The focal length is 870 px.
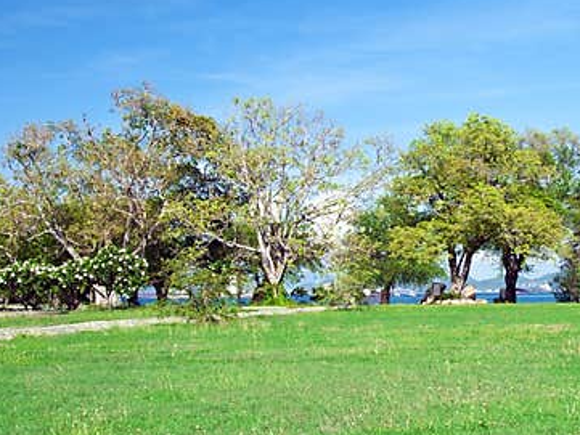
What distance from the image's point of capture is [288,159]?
40.2 meters

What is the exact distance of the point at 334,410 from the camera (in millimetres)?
9015

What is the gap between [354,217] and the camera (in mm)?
42221

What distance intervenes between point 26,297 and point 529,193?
28.2 meters

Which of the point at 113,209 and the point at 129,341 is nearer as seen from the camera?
the point at 129,341

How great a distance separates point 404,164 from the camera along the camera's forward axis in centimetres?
5137

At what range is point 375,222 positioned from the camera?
55577 mm

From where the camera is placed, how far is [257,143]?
4025 cm

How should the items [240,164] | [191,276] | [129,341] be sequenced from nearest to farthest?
[129,341] → [191,276] → [240,164]

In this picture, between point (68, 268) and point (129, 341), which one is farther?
point (68, 268)

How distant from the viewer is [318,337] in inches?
785

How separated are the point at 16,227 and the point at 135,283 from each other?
19.6 ft

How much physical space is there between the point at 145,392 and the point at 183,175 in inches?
1316

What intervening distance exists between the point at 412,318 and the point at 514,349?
1320cm

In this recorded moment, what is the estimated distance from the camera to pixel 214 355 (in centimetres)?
1596

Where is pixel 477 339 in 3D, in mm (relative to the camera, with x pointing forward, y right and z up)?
(18434, 4031, -2610)

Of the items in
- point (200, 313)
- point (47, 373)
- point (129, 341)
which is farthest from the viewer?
point (200, 313)

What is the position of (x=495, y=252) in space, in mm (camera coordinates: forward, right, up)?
(51768, 12320, -2042)

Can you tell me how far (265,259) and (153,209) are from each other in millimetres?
5568

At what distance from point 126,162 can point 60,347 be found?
21.8 m

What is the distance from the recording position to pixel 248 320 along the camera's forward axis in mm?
26894

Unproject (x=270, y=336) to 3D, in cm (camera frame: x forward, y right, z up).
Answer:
(2047, -44, -276)

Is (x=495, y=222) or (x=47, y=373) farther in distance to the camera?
(x=495, y=222)
